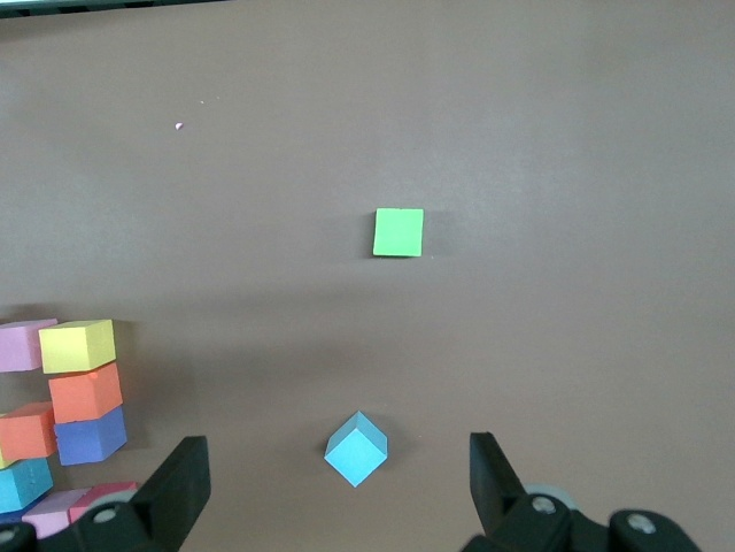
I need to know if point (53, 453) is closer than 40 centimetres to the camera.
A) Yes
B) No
B

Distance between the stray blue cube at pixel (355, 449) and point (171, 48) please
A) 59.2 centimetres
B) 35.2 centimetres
A

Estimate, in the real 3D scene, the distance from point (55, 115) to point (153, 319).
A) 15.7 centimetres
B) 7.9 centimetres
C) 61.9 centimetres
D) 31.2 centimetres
D

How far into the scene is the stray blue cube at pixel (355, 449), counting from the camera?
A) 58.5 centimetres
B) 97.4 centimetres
A

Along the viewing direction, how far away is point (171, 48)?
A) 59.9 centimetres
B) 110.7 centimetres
A

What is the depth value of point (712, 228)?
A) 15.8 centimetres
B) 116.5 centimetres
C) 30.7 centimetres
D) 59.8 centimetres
D

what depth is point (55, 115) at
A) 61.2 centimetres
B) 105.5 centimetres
A

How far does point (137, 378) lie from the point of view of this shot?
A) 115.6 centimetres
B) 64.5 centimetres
B

